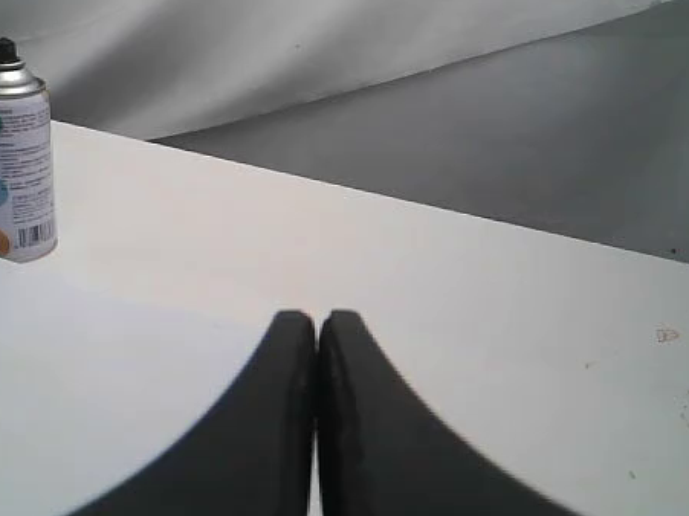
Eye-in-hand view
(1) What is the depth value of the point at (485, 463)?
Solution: 7.7 cm
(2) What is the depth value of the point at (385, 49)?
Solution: 92.8 cm
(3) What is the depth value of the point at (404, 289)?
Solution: 57.9 cm
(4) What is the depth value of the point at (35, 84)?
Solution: 49.8 cm
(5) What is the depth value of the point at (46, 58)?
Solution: 103.7 cm
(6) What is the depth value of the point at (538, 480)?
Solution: 41.7 cm
